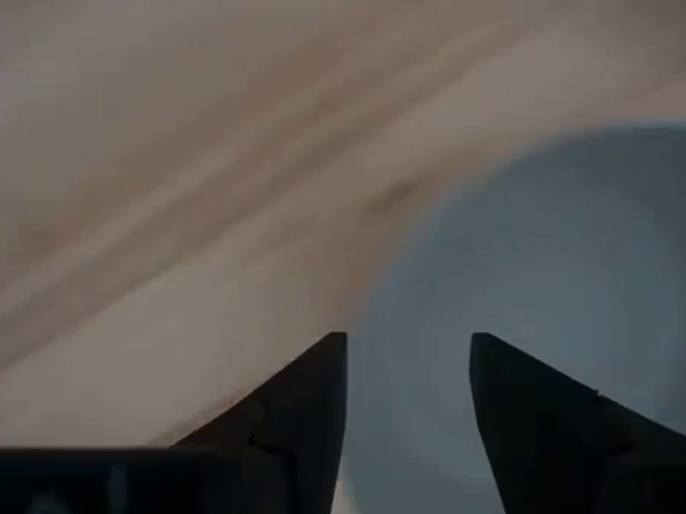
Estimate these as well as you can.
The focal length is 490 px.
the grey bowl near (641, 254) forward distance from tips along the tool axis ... 8.2 cm
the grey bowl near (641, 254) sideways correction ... right 9.5 cm
